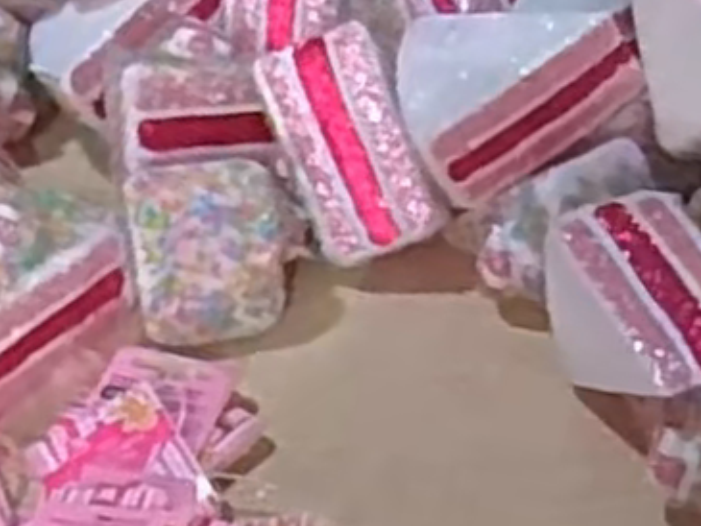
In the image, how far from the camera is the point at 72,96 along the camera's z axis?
0.611 m

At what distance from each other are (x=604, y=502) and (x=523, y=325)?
9.6 centimetres

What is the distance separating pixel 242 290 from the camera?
0.528 m

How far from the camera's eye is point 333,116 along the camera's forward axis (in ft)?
1.792

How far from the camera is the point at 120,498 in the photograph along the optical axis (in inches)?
17.28

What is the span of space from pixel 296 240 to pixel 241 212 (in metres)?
0.044

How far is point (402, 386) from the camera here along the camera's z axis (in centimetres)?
52.1

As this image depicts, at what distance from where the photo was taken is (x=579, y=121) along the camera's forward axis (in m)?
0.543

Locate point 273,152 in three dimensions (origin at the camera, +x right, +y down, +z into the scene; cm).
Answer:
(-3.0, -4.5, 56.0)

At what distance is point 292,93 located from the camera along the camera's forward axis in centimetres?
54.6

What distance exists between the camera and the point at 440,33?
1.773ft

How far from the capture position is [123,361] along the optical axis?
0.509m

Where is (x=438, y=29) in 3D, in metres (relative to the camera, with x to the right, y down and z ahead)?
(0.036, -0.093, 0.543)

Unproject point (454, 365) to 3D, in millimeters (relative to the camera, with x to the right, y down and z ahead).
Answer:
(41, 40, 529)
